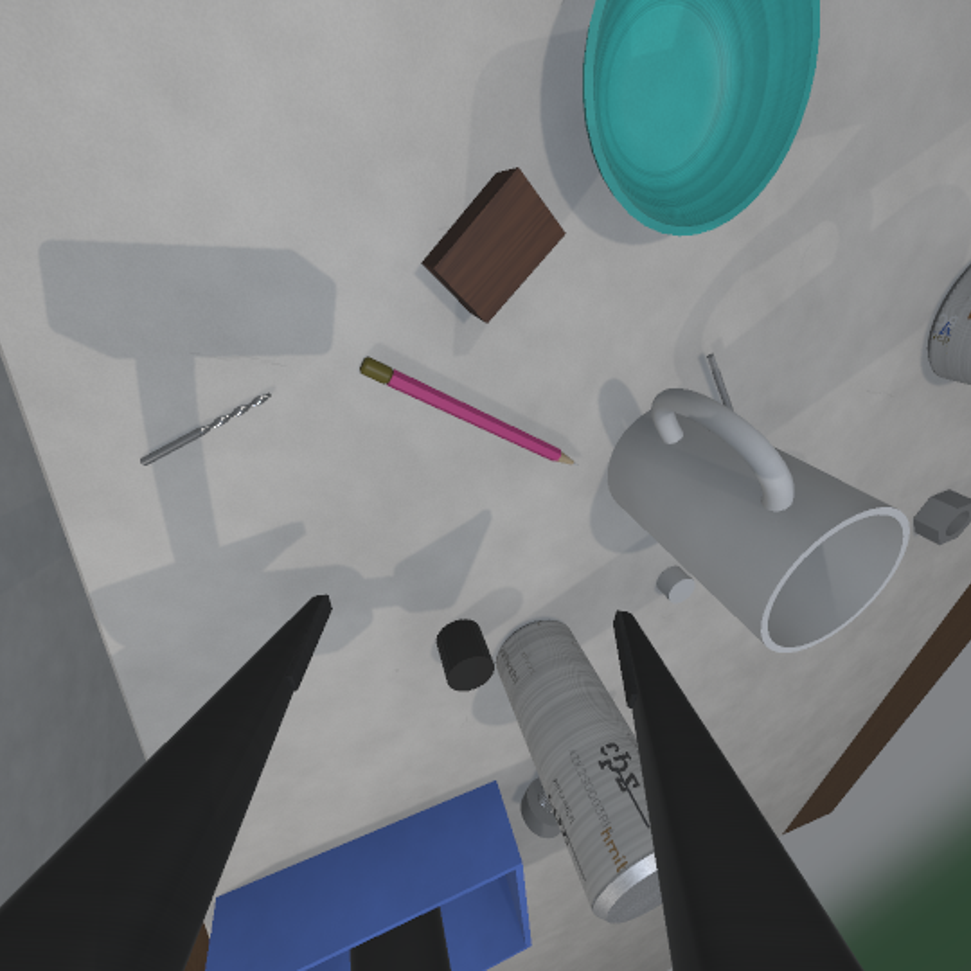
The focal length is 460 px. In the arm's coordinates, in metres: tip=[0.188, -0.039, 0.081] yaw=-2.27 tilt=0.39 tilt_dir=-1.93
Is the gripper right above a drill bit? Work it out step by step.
Drill bit: pixel (200, 432)
Where the gripper would land: (422, 479)
Gap right in the image ≈ -0.080 m
Gap up in the image ≈ 0.032 m
Image right, in the arm's axes = (cos(yaw), sin(yaw)) = (cos(-2.27), sin(-2.27)) = (-0.644, -0.765)
Image up, in the arm's axes = (-sin(yaw), cos(yaw)) = (0.765, -0.644)
Move = gap right * image right + gap up * image up = -0.080 * (-0.644, -0.765) + 0.032 * (0.765, -0.644) = (0.076, 0.041) m
Goal = tip + move = (0.188, -0.039) + (0.076, 0.041) = (0.264, 0.002) m
Length of the move = sqrt(0.076^2 + 0.041^2) = 0.086 m
Lined up (within 0.02 m)? 0.086 >= 0.02, so no
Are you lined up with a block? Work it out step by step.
Block: pixel (495, 245)
Where the gripper would land: (422, 479)
Gap right in the image ≈ 0.026 m
Gap up in the image ≈ 0.099 m
Image right, in the arm's axes = (cos(yaw), sin(yaw)) = (cos(-2.27), sin(-2.27)) = (-0.644, -0.765)
Image up, in the arm's axes = (-sin(yaw), cos(yaw)) = (0.765, -0.644)
Move = gap right * image right + gap up * image up = 0.026 * (-0.644, -0.765) + 0.099 * (0.765, -0.644) = (0.059, -0.084) m
Goal = tip + move = (0.188, -0.039) + (0.059, -0.084) = (0.247, -0.123) m
Length of the move = sqrt(0.059^2 + (-0.084)^2) = 0.103 m
Lined up (within 0.02 m)? 0.103 >= 0.02, so no
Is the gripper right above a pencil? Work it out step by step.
Pencil: pixel (459, 409)
Where the gripper would land: (422, 479)
Gap right in the image ≈ 0.016 m
Gap up in the image ≈ 0.036 m
Image right, in the arm's axes = (cos(yaw), sin(yaw)) = (cos(-2.27), sin(-2.27)) = (-0.644, -0.765)
Image up, in the arm's axes = (-sin(yaw), cos(yaw)) = (0.765, -0.644)
Move = gap right * image right + gap up * image up = 0.016 * (-0.644, -0.765) + 0.036 * (0.765, -0.644) = (0.017, -0.035) m
Goal = tip + move = (0.188, -0.039) + (0.017, -0.035) = (0.205, -0.074) m
Length of the move = sqrt(0.017^2 + (-0.035)^2) = 0.039 m
Lined up (within 0.02 m)? 0.039 >= 0.02, so no
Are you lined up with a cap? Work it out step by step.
Cap: pixel (464, 655)
Where the gripper would land: (422, 479)
Gap right in the image ≈ 0.014 m
Gap up in the image ≈ -0.094 m
Image right, in the arm's axes = (cos(yaw), sin(yaw)) = (cos(-2.27), sin(-2.27)) = (-0.644, -0.765)
Image up, in the arm's axes = (-sin(yaw), cos(yaw)) = (0.765, -0.644)
Move = gap right * image right + gap up * image up = 0.014 * (-0.644, -0.765) + (-0.094) * (0.765, -0.644) = (-0.081, 0.050) m
Goal = tip + move = (0.188, -0.039) + (-0.081, 0.050) = (0.107, 0.011) m
Length of the move = sqrt((-0.081)^2 + 0.050^2) = 0.095 m
Lined up (within 0.02 m)? 0.095 >= 0.02, so no
